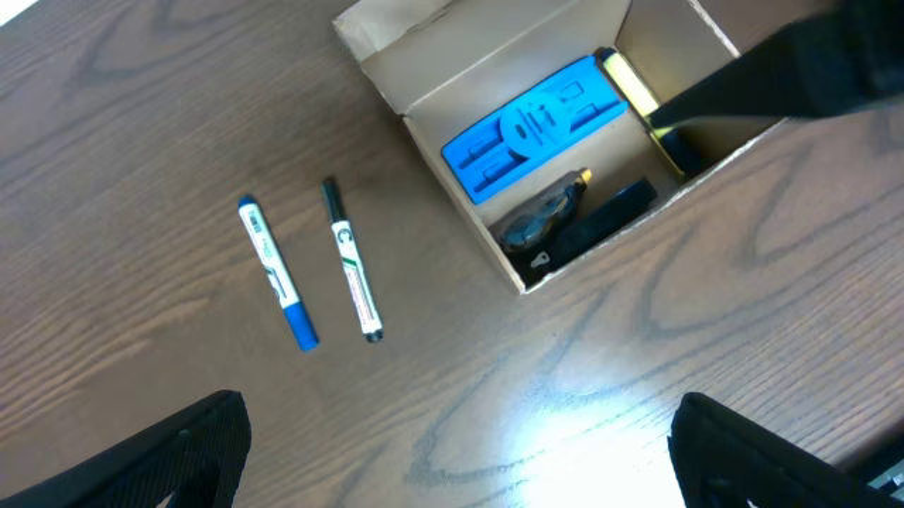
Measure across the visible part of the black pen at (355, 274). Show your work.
Real span ≈ 13.8 cm
Endpoints: (325, 180), (376, 340)
Span in pixels = √((376 - 325)² + (340 - 180)²) = 168 px
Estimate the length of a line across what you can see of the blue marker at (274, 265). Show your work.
Real span ≈ 13.8 cm
Endpoints: (244, 198), (311, 349)
Span in pixels = √((311 - 244)² + (349 - 198)²) = 165 px
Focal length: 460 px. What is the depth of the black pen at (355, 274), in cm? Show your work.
Distance from the camera = focal length × real span / span in pixels = 460 × 13.8 / 168 = 37.8 cm
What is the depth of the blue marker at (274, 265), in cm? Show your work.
Distance from the camera = focal length × real span / span in pixels = 460 × 13.8 / 165 = 38.5 cm
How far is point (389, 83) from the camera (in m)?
0.315
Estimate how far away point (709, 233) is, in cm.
35.9
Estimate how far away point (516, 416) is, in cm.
35.7
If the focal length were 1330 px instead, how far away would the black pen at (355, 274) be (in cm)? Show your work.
Distance from the camera = focal length × real span / span in pixels = 1330 × 13.8 / 168 = 109.2 cm
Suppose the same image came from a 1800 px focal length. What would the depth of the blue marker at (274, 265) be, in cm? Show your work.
Distance from the camera = focal length × real span / span in pixels = 1800 × 13.8 / 165 = 150.5 cm
